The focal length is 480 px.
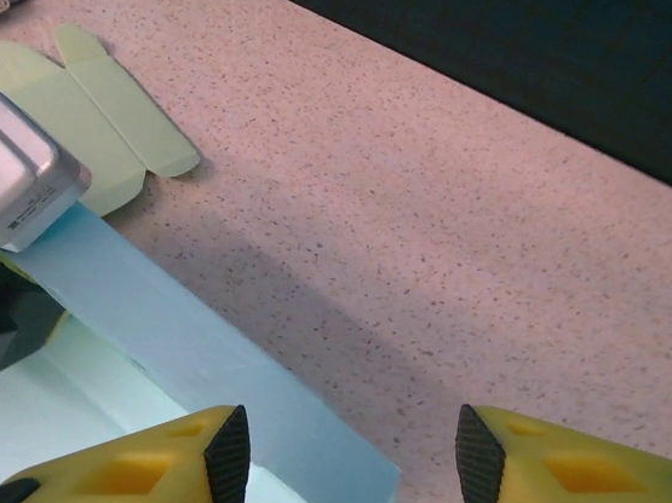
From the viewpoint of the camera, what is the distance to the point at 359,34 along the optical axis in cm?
50.5

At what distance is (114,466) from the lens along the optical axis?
0.070 metres

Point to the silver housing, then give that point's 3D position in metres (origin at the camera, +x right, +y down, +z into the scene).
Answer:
(6,165), at (-0.104, -0.027, 0.151)

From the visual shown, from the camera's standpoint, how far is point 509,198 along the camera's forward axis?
40.2 centimetres

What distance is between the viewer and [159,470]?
7.0cm

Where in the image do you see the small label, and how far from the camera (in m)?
(30, 209), 0.164 m

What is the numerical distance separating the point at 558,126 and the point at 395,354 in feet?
0.990

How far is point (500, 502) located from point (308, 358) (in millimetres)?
239

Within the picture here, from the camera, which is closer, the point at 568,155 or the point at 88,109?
the point at 88,109

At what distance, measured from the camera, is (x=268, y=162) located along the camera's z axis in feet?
1.275

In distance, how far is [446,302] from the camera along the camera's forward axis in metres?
0.338

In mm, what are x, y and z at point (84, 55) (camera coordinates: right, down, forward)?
(-224, -175, 424)

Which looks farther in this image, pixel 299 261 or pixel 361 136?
pixel 361 136

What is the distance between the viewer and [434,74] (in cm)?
48.4

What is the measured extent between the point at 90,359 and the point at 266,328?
105 mm

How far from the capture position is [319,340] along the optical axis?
1.017 feet

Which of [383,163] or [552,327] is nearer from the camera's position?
[552,327]

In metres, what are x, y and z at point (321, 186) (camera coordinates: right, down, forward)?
(-0.011, -0.052, 0.381)

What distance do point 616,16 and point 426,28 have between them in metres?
0.166
